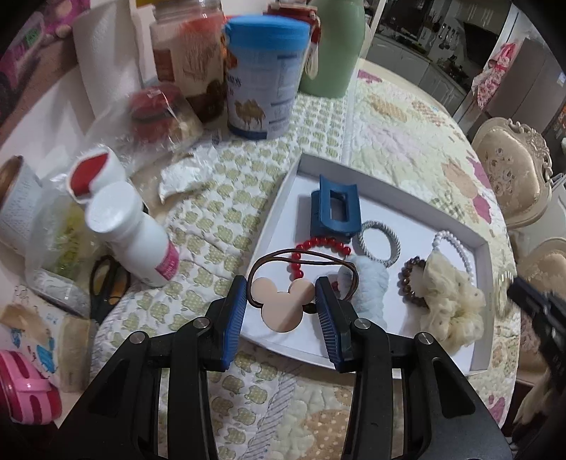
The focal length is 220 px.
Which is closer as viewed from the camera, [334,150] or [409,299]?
[409,299]

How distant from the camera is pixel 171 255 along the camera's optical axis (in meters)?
0.17

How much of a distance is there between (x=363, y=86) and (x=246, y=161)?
1.455 feet

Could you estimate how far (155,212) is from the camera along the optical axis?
0.22 m

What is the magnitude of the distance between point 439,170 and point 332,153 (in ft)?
0.81

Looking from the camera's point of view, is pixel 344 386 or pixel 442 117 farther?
pixel 442 117

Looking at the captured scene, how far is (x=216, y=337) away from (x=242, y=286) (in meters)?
0.04

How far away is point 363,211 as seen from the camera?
0.26 m

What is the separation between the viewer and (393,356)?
6.2 cm

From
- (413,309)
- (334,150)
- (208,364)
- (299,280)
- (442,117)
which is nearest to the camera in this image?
(208,364)

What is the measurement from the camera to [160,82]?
220mm

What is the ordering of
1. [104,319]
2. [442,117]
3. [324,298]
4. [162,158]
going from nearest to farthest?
[324,298] → [104,319] → [162,158] → [442,117]

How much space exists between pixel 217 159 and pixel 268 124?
0.277 feet

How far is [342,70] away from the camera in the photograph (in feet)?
1.09

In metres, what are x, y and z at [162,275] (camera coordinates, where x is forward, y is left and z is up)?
(0.171, 0.104, -0.040)

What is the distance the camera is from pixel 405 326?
0.20m

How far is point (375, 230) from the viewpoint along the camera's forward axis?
0.25 meters

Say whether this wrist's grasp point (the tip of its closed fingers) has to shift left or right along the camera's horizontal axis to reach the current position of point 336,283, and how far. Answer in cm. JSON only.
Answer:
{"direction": "right", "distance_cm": 5.6}

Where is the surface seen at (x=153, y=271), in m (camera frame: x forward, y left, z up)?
(0.158, 0.106, -0.034)

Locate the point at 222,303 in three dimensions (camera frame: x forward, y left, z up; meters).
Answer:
(0.095, 0.027, -0.033)

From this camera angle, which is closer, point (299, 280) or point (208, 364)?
point (208, 364)

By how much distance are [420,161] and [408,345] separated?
0.39 m

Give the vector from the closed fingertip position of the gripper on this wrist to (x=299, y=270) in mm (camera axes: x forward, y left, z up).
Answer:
(77, -19, -3)

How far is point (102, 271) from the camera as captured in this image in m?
0.18

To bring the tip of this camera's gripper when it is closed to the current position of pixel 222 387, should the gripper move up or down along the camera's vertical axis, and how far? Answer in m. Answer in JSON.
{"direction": "down", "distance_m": 0.106}

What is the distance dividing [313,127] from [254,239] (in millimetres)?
222

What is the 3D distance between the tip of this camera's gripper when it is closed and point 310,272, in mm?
88
